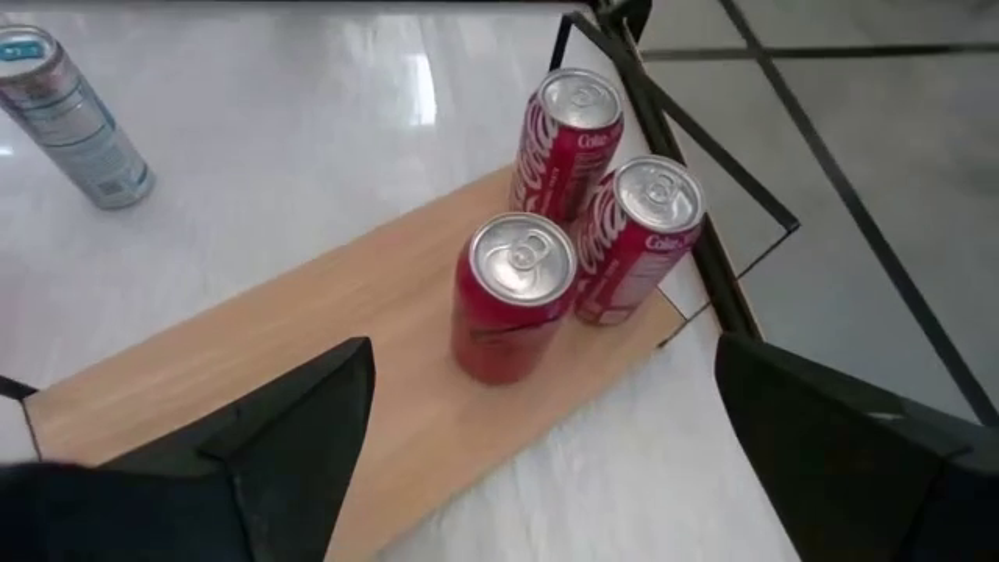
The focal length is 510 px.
Turned a quarter turn counterclockwise, would the glossy red can located at x=636, y=231 sit above the slim blue-and-silver aluminium can located at x=50, y=100 in the picture? yes
If the arm on the image's left takes whichever of the two is further left, which does it take, the lid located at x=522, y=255 or the slim blue-and-silver aluminium can located at x=50, y=100? the slim blue-and-silver aluminium can
